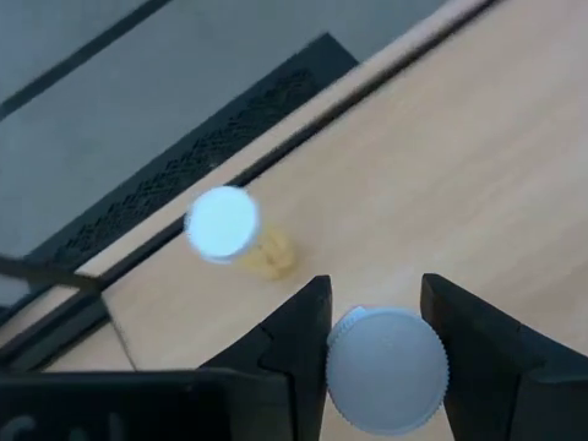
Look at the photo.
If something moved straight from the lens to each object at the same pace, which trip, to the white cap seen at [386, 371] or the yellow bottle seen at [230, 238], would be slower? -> The yellow bottle.
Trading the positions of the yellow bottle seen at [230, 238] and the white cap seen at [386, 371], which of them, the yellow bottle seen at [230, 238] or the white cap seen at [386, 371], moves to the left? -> The white cap.
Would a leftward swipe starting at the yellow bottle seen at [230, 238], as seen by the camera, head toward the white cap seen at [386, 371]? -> No.
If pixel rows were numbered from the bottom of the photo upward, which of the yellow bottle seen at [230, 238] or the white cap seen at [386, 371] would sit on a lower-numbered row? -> The white cap.
